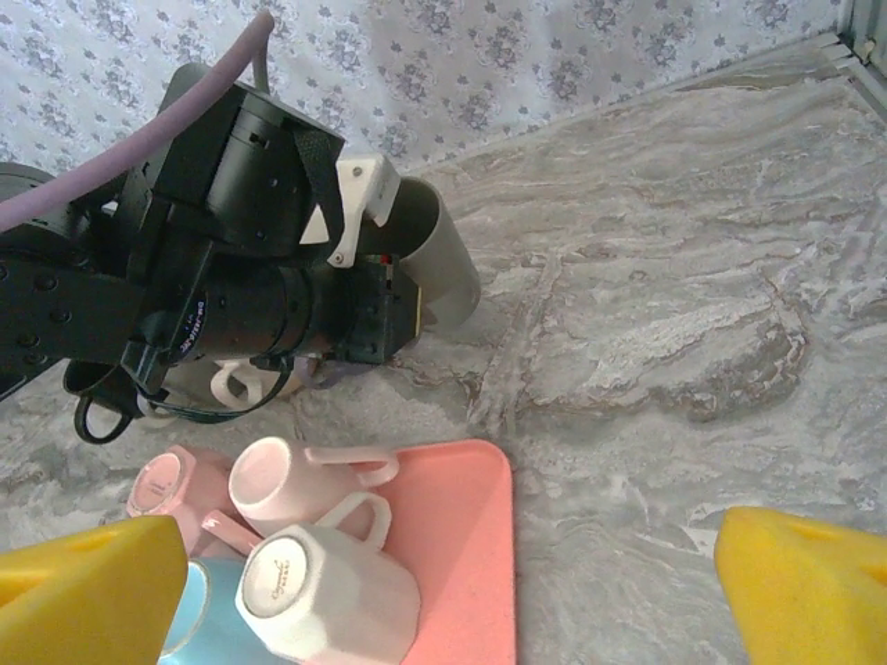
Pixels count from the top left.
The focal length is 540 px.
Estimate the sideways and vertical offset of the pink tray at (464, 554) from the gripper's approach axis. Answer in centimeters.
1.4 cm right and 23.9 cm down.
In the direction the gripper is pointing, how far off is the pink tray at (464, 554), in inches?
Approximately 8.4 in.
